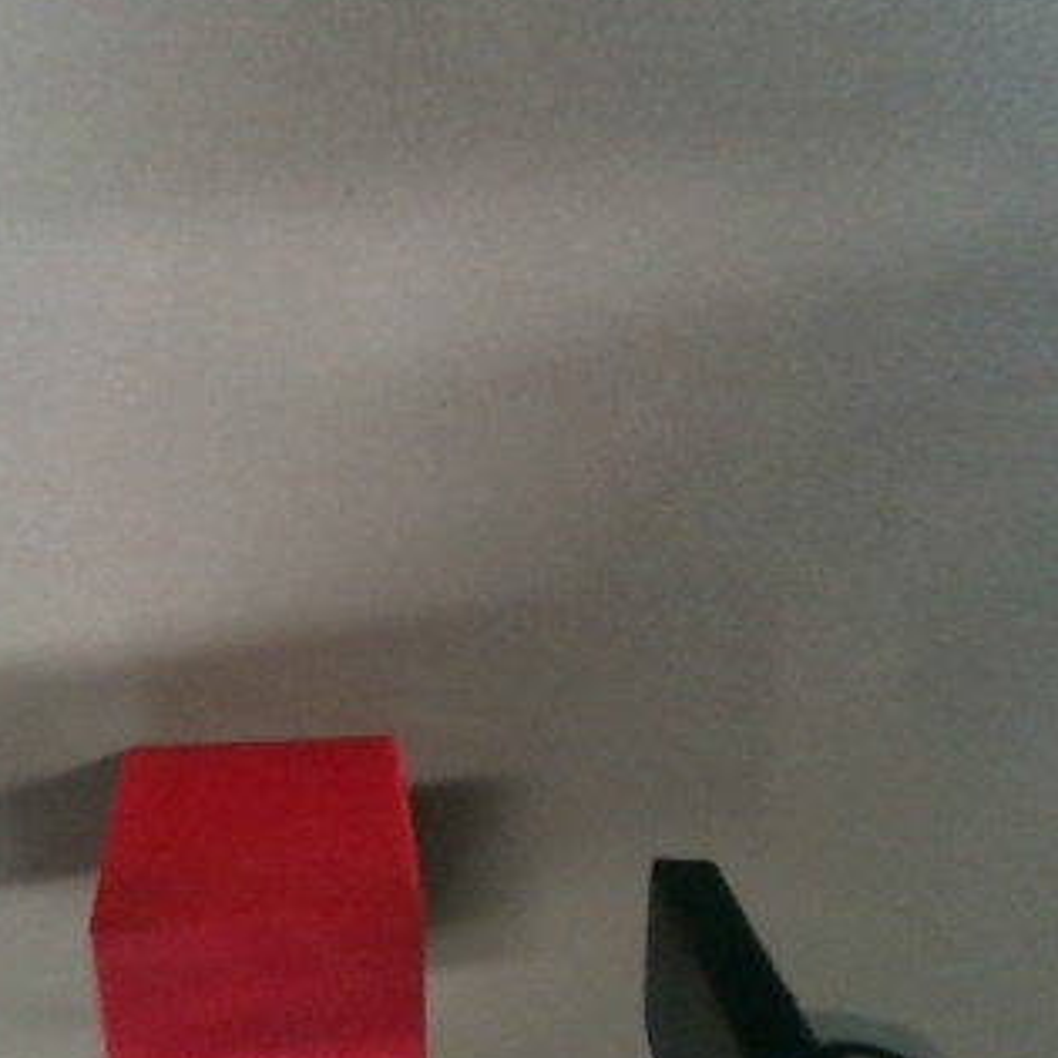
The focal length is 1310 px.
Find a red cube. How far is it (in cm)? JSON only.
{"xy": [263, 995], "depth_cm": 12.9}
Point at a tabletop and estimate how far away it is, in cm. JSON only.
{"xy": [612, 129], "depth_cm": 13.2}
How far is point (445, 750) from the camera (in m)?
0.154
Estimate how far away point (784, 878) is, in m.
0.160
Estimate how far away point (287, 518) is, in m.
0.144
